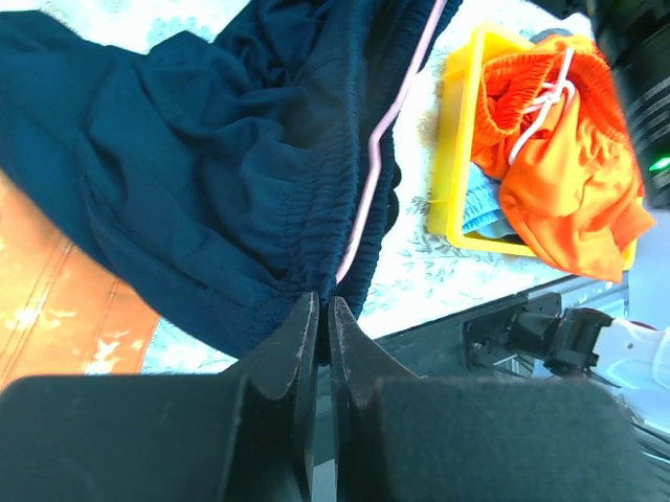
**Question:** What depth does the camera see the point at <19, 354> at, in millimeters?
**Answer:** The camera is separated from the point at <19, 354> by 286 mm.

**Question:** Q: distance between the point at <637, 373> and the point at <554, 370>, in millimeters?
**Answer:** The distance separating the point at <637, 373> and the point at <554, 370> is roughly 100 mm.

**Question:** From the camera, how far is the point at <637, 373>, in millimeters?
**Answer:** The camera sees the point at <637, 373> at a depth of 408 mm.

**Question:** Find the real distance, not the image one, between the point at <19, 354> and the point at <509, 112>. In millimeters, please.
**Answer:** Straight-line distance, the point at <19, 354> to the point at <509, 112>: 500 mm.

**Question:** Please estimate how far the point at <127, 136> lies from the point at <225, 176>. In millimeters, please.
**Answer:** Straight-line distance, the point at <127, 136> to the point at <225, 176>: 79 mm.

